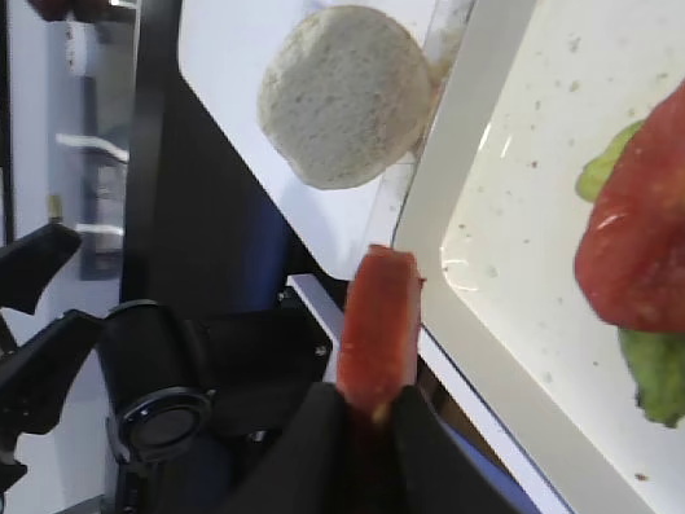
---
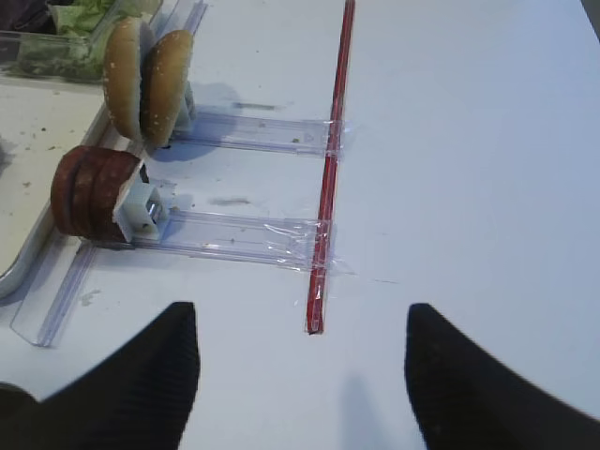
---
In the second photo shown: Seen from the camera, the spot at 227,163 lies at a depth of 15 in.
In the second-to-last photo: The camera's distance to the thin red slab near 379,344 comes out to 4 in.
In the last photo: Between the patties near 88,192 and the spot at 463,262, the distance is 10 in.
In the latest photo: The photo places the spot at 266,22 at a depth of 20 in.
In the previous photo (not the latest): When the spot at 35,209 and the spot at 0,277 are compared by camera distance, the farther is the spot at 35,209.
